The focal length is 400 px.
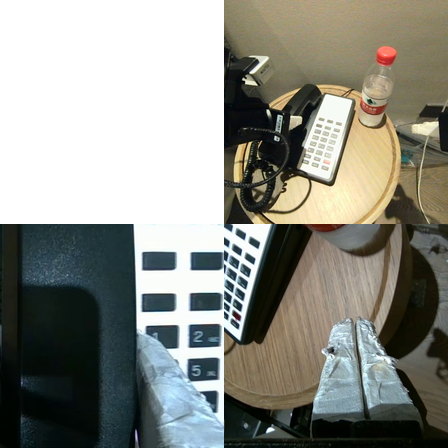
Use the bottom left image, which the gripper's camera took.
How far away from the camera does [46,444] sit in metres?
0.108

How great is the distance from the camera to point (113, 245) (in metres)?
0.119

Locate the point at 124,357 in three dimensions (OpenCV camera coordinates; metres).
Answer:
(0.003, 0.006, 0.117)

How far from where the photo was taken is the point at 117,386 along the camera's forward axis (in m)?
0.115

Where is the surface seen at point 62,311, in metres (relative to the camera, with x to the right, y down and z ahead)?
(-0.014, -0.007, 0.113)

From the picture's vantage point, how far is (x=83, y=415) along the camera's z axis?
0.112 metres

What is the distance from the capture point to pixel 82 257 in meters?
0.116

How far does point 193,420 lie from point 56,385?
37 millimetres

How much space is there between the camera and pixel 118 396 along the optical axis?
0.115 meters

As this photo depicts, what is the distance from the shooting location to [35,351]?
110 millimetres

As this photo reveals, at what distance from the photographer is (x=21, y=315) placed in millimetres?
110

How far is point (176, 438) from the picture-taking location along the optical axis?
0.310 ft

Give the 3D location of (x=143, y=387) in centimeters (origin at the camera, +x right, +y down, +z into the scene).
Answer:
(0.8, 1.5, 11.6)
